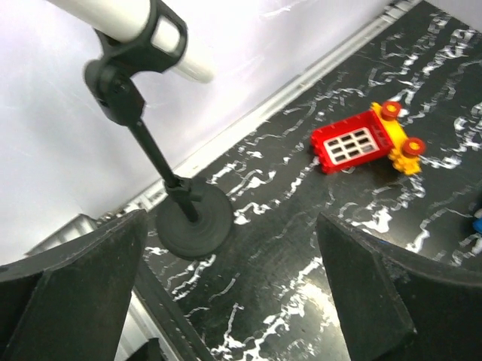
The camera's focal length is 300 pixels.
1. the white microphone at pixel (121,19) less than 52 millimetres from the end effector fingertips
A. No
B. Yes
A
